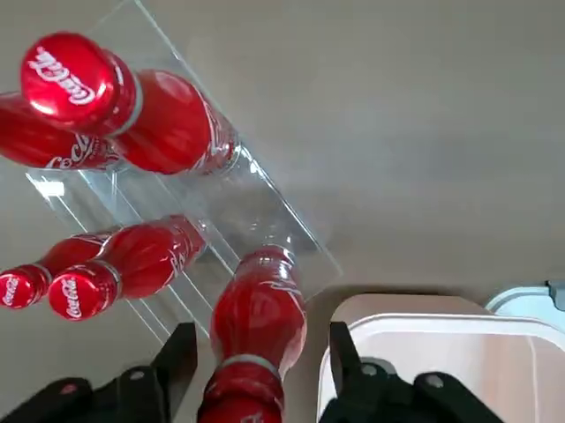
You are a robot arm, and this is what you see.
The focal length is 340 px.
Judging by depth only, is the spot at pixel (526,70) nearer to the viewer than the spot at pixel (183,92)? Answer yes or no.
no
Estimate depth: the spot at pixel (269,254).
approximately 11.8 in
Any idea how far the spot at pixel (476,250) is from the spot at pixel (141,197)?
approximately 16.9 in
How far back from the lens is the spot at pixel (156,231)?
approximately 9.9 in
How far is the spot at pixel (269,254) away from the spot at pixel (183,92)?
approximately 6.8 in
what is distance of the spot at pixel (261,47) to the camera
approximately 16.2 in
In three-dimensional space, how far apart are the spot at pixel (156,231) and the spot at pixel (526,70)?
approximately 17.8 in
Quick one: depth of the spot at pixel (141,197)?
approximately 17.0 in
